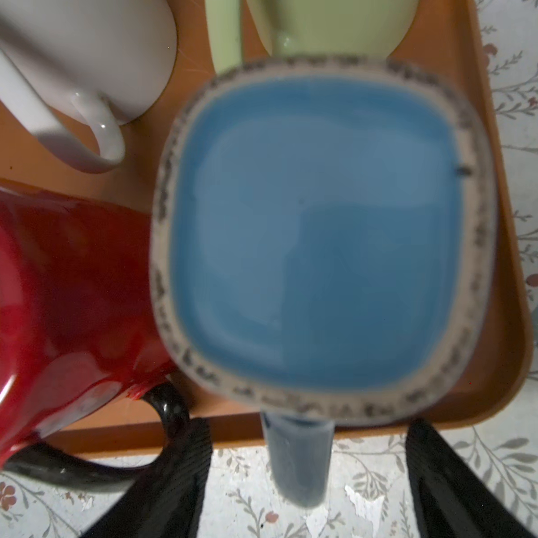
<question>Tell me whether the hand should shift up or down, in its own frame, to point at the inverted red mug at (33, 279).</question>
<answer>Shift up.</answer>
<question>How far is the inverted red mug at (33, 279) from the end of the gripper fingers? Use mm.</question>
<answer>89 millimeters.</answer>
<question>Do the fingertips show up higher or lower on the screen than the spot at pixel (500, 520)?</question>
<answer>The fingertips are higher in the shot.</answer>
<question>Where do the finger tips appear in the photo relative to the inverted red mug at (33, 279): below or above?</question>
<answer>In the photo, the finger tips are below the inverted red mug at (33, 279).</answer>
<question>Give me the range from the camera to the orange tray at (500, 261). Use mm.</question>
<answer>Its depth is about 135 millimeters.</answer>
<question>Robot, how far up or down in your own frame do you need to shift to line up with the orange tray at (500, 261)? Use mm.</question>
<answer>Around 29 millimeters up, I think.</answer>
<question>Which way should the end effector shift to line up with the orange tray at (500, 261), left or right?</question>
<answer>Should be right.</answer>
